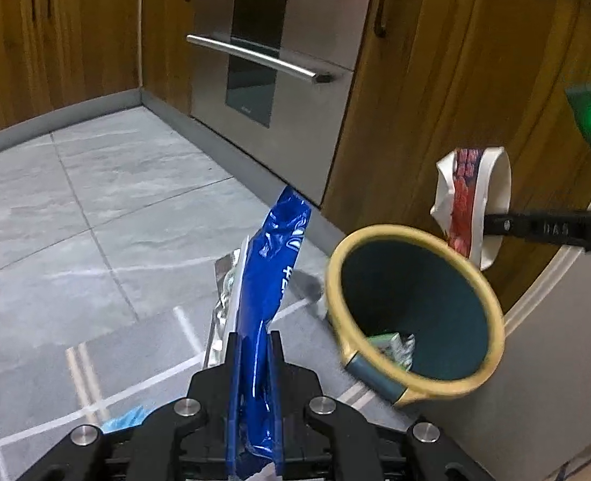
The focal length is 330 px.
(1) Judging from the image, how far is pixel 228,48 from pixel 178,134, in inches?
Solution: 21.5 in
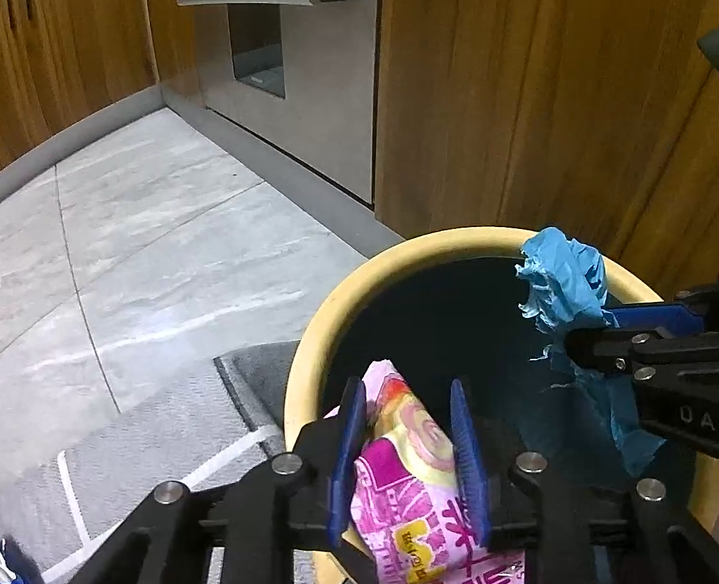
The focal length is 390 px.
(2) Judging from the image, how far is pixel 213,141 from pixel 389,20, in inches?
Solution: 28.7 in
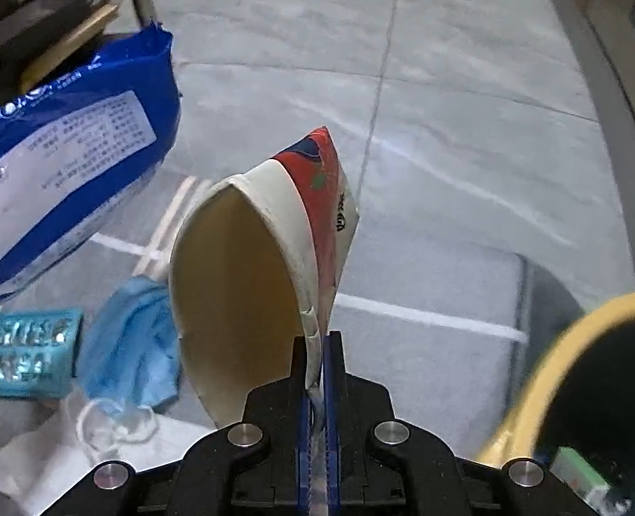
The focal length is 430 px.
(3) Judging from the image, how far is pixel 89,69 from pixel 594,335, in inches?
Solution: 11.6 in
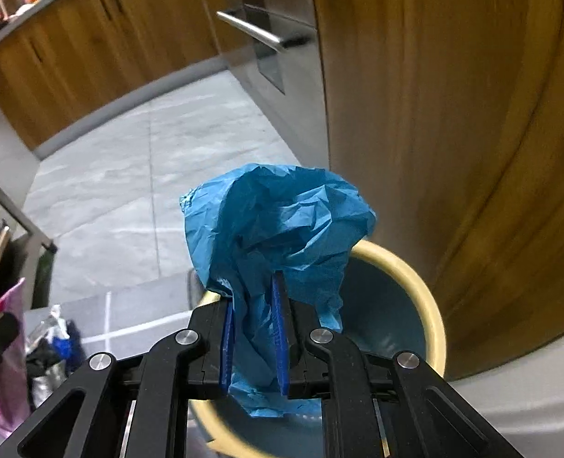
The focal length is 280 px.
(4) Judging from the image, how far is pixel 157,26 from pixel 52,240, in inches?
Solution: 40.9 in
